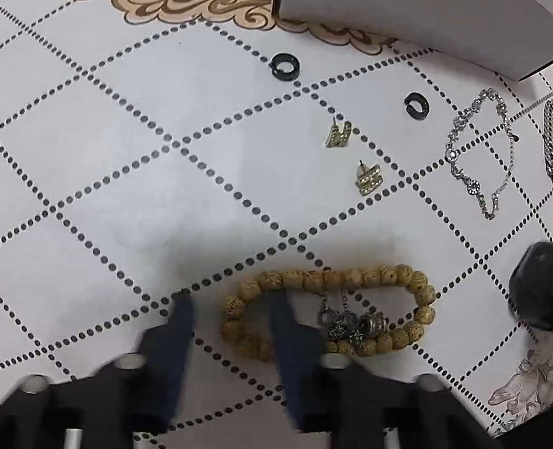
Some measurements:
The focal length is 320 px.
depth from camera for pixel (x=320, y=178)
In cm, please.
13.6 centimeters.
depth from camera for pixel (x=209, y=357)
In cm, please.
Around 12.5 centimeters.
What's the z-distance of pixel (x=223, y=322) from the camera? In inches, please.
4.9 inches from the camera.
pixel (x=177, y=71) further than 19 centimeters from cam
no
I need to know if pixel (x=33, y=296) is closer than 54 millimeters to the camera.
no
